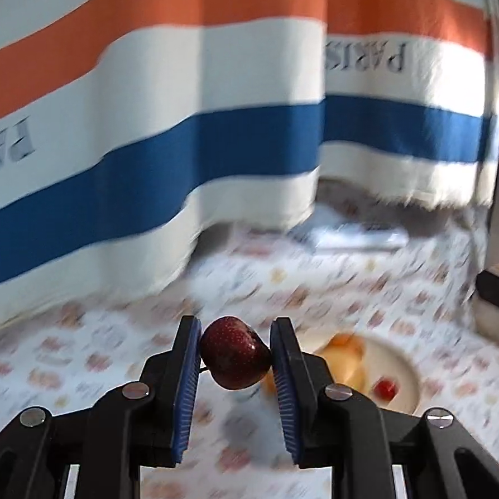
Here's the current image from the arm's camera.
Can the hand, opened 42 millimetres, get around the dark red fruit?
Yes
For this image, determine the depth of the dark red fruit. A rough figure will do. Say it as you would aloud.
One hundred ten millimetres
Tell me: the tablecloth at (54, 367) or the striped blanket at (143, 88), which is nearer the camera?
The striped blanket
